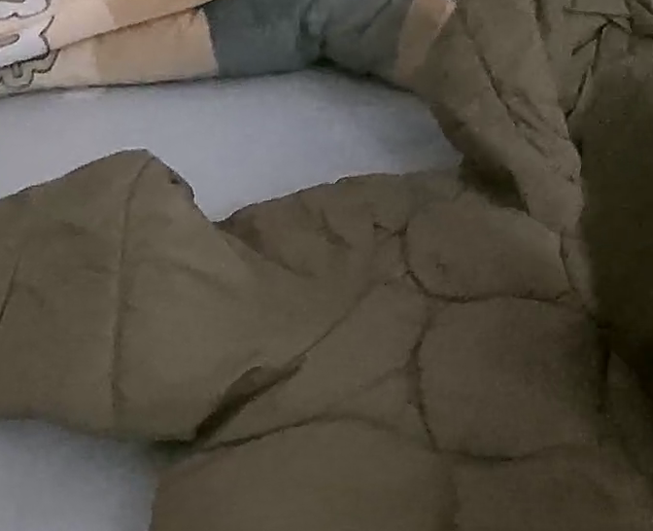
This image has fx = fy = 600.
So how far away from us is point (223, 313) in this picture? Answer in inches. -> 9.9 inches
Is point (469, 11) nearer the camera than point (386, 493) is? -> no
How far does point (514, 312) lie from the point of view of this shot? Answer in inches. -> 11.5 inches
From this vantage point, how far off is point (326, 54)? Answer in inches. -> 23.7 inches
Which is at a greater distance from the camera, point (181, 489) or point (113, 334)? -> point (113, 334)
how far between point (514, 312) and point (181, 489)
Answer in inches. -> 7.3 inches
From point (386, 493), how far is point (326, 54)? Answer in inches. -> 19.9 inches
